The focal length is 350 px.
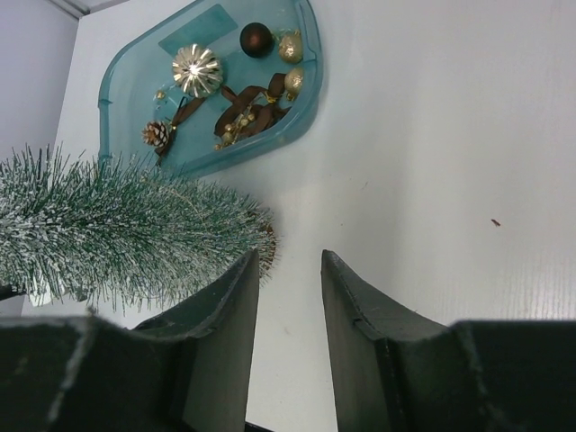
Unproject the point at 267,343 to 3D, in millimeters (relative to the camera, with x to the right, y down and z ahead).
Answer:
(-31, 162, 455)

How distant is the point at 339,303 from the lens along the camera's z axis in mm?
94

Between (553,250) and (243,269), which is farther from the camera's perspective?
(553,250)

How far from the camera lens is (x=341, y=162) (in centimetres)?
45.0

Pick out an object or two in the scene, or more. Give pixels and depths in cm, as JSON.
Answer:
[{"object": "gold ornament", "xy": [197, 69], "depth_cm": 50.5}, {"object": "dark ball", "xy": [256, 38], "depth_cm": 49.4}]

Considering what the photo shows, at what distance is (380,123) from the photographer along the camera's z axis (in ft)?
1.43

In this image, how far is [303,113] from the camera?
39.8cm

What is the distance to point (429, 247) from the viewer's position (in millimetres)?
386

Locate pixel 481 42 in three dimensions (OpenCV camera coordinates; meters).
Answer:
(0.215, -0.200, 0.396)

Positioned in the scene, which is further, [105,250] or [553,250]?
[553,250]

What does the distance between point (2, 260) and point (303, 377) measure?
0.34 m

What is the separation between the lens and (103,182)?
233 millimetres

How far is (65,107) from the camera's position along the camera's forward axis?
2.480 feet

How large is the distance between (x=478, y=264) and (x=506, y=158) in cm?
11.5

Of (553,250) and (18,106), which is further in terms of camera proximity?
(18,106)

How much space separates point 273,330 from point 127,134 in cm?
39.9

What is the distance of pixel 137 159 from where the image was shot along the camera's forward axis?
0.58m

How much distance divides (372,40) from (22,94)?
0.72m
